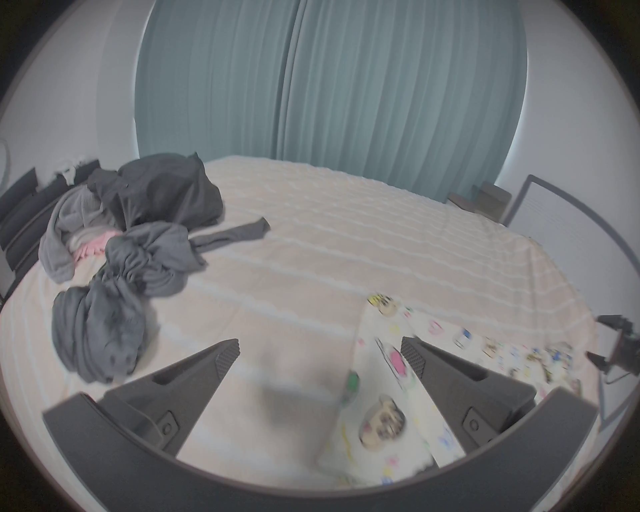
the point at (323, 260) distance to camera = 29.1 cm
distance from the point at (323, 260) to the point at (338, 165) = 107.2 cm
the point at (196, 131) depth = 103.5 cm
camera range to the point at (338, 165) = 113.6 cm
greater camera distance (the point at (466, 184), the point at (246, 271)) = the point at (466, 184)
